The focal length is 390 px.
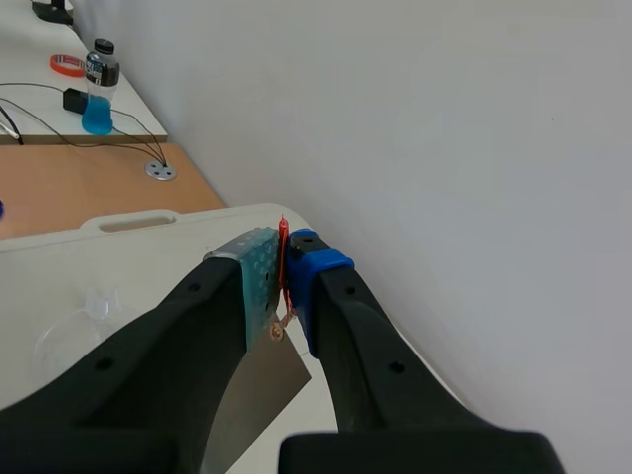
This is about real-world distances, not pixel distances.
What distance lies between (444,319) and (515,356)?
4.56 inches

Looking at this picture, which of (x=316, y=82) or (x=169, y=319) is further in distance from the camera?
(x=316, y=82)

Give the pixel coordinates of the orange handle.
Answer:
(283,248)

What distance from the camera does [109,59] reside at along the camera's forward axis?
2.867 feet

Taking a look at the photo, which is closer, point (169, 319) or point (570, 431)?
point (169, 319)

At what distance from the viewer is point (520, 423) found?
22.72 inches

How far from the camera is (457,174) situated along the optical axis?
0.569 meters

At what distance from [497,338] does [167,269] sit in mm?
480

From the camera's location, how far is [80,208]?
2.619ft

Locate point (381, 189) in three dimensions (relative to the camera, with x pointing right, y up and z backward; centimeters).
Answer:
(11.2, 8.1, -66.5)

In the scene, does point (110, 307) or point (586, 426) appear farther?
point (586, 426)

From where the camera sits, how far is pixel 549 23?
45.1cm

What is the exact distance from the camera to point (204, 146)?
1012 millimetres

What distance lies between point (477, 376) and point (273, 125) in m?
0.606

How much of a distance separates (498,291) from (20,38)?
1.428m

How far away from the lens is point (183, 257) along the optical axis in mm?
531

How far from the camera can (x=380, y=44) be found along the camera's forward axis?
0.607 metres

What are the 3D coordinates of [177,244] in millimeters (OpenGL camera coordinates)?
(-192, -10, -543)
